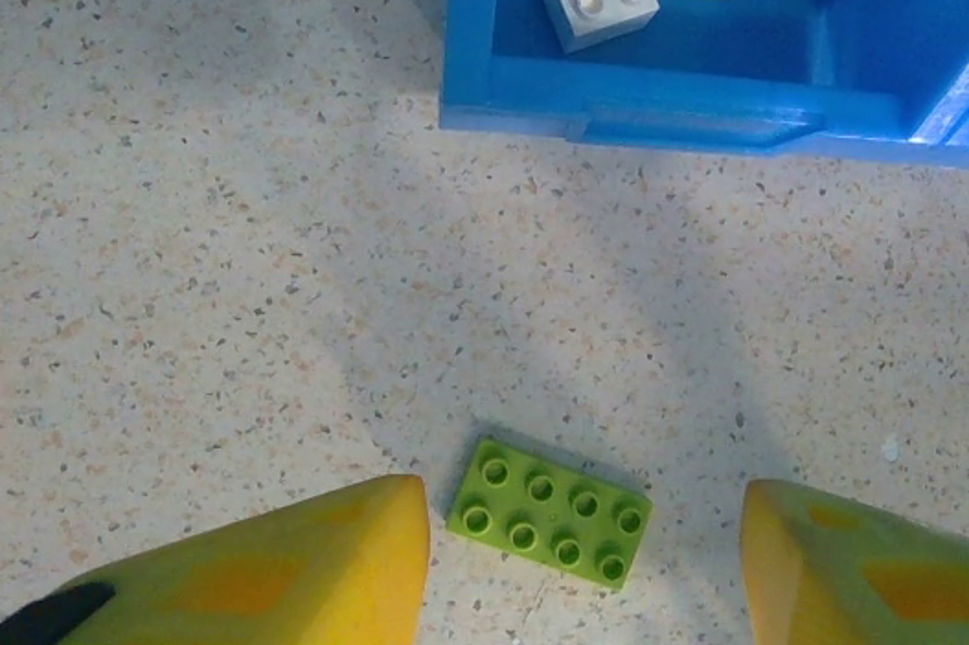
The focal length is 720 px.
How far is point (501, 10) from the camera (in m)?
0.250
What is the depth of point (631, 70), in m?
0.202
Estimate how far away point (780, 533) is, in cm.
7.6
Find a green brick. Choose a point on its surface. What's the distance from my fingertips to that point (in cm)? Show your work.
Where the fingertips would meet: pixel (583, 517), depth ≈ 9.3 cm
Green brick: pixel (548, 511), depth ≈ 23.4 cm
Ahead = object depth - fingertip depth = 23.4 - 9.3 = 14.1 cm
Right of the fingertips ≈ -0.9 cm
Down from the fingertips ≈ 5.0 cm
Straight-line distance = √(ahead² + right² + down²) = √(14.1² + (-0.9)² + 5.0²) = 15.0 cm
